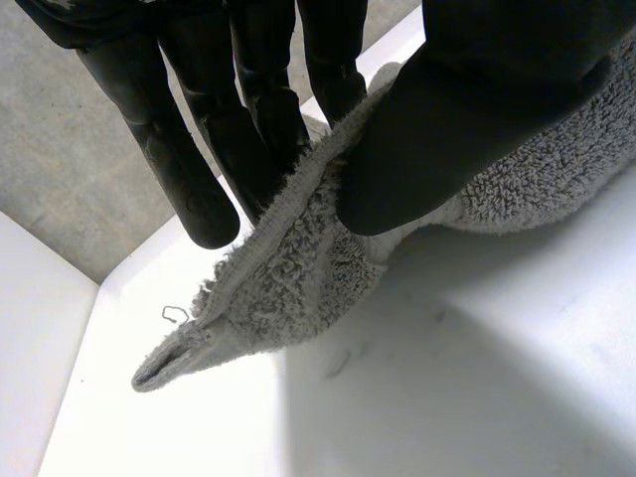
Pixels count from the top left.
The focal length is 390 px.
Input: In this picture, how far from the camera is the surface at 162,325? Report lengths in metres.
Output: The depth of the surface at 162,325 is 0.388 metres.
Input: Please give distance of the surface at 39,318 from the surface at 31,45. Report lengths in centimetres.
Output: The real-world distance between the surface at 39,318 and the surface at 31,45 is approximately 39.0 centimetres.
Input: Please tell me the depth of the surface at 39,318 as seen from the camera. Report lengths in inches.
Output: From where the picture was taken, the surface at 39,318 is about 18.6 inches away.
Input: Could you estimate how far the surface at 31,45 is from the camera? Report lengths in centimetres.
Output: In this image, the depth of the surface at 31,45 is roughly 55.3 centimetres.
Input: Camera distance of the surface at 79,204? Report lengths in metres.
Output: The range from the camera to the surface at 79,204 is 0.637 metres.
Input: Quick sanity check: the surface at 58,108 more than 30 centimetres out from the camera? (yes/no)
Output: Yes
